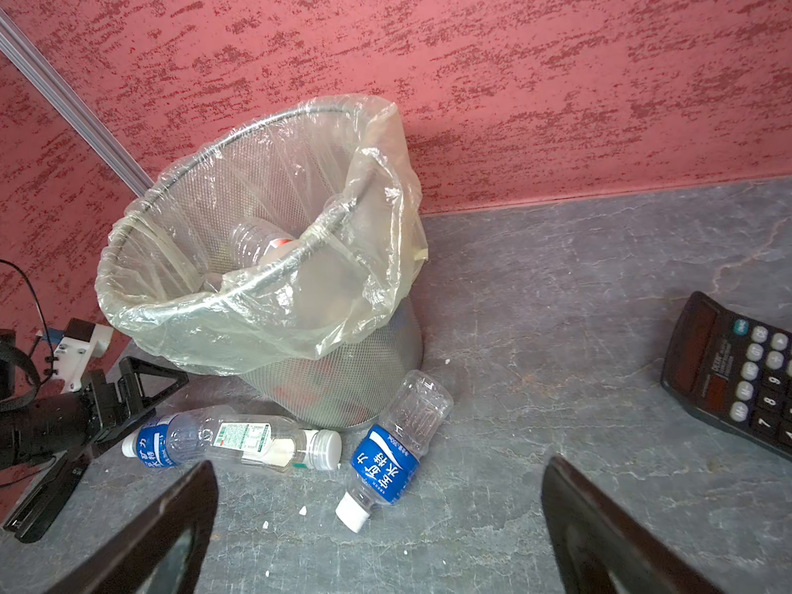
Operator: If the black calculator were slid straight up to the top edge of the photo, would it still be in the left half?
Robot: no
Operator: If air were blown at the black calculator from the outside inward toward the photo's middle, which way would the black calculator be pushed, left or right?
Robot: left
